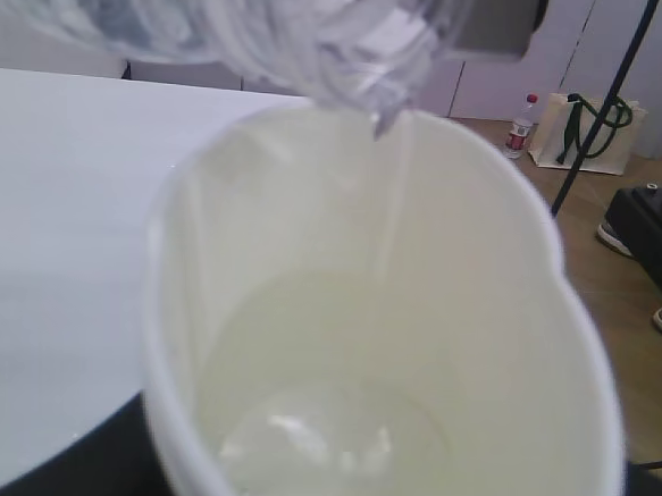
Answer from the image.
**Question:** Let me check the distance from the surface at [618, 122] to the surface at [452, 92].
**Answer:** They're about 0.60 metres apart.

**Question:** Estimate the camera's range to the surface at [591, 168].
**Answer:** Depth: 2.13 metres.

**Question:** Which of the surface at [647, 250] and the surface at [452, 92] is the camera farther from?
**Answer:** The surface at [452, 92], by depth.

**Question:** How much distance separates the camera from the surface at [531, 157]?
**Answer:** The depth is 2.10 metres.

**Question:** So how far away from us is the surface at [618, 122] in this picture?
**Answer:** Roughly 2.05 metres from the viewpoint.

**Question:** For the log: distance between the surface at [591, 168] and the surface at [647, 250]?
**Answer:** I get 1.97 metres.

